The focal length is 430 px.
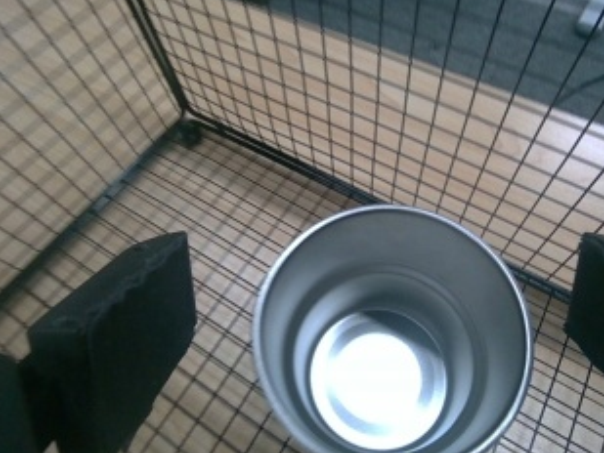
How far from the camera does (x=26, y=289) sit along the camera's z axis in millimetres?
239

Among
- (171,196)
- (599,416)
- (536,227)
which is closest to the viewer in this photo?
(599,416)

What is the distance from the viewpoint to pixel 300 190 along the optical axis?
25.1cm

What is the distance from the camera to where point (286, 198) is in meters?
0.249

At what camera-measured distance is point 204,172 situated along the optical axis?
266 mm

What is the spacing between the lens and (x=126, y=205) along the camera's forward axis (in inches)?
10.25

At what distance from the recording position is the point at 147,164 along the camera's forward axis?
0.898ft

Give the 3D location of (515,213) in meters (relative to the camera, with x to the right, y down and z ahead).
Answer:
(0.119, -0.007, 0.226)

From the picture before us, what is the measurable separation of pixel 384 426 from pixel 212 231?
0.448ft

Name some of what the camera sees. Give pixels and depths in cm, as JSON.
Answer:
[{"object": "empty shiny metal cup", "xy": [380, 377], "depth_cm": 18.3}]

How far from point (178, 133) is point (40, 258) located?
10.6 centimetres

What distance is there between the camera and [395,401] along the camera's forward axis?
0.177 m

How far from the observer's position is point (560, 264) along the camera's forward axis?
20.3 cm

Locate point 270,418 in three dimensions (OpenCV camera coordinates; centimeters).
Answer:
(-1.4, 8.7, 19.3)

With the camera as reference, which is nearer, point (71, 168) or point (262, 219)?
point (262, 219)

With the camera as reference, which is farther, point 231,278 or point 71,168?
point 71,168

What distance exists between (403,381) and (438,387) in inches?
0.59

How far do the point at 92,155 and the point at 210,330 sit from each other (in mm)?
147
